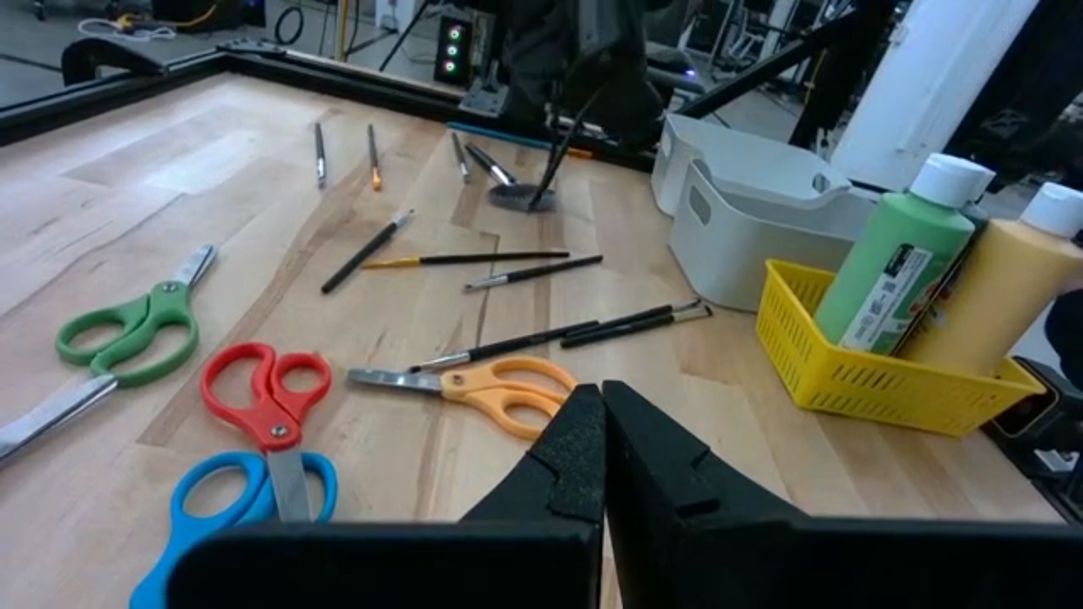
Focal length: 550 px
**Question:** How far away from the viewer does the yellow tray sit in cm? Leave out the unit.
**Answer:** 33.2

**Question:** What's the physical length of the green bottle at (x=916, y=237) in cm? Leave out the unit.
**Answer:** 11.8

